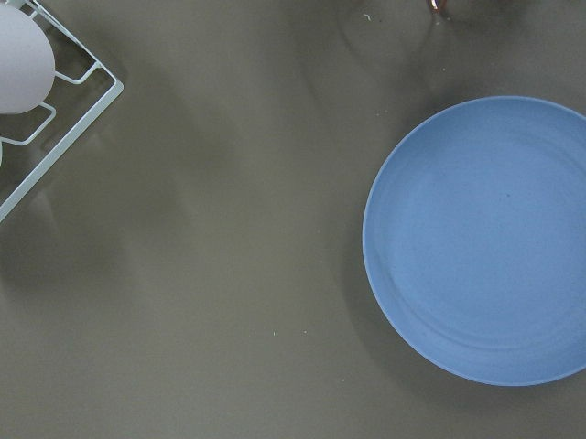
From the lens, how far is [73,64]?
15.14 inches

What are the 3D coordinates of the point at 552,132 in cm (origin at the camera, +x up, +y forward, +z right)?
(7.3, 34.5, 21.0)

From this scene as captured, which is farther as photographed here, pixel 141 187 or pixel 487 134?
pixel 141 187

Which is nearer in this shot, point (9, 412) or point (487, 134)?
point (487, 134)

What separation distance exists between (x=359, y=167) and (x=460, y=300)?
0.139 meters

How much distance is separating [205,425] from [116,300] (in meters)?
0.133

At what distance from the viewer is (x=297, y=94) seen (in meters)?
0.372

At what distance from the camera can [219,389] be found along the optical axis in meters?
0.364

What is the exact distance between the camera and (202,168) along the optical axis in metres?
0.374

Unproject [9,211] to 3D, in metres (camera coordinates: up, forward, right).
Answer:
(0.009, 0.382, -0.256)

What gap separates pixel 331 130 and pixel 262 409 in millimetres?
246

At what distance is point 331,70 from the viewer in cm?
37.1

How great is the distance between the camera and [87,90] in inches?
15.06

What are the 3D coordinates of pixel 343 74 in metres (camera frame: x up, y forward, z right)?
(0.129, 0.371, 0.044)

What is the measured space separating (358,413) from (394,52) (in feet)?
1.016

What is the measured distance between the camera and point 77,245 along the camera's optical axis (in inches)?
14.87

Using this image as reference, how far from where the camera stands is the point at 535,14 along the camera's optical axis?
0.363 metres

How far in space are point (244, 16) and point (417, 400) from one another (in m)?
0.363

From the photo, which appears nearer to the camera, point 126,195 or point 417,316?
point 417,316

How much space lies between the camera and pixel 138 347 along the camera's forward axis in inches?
14.57

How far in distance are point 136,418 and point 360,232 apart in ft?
0.823
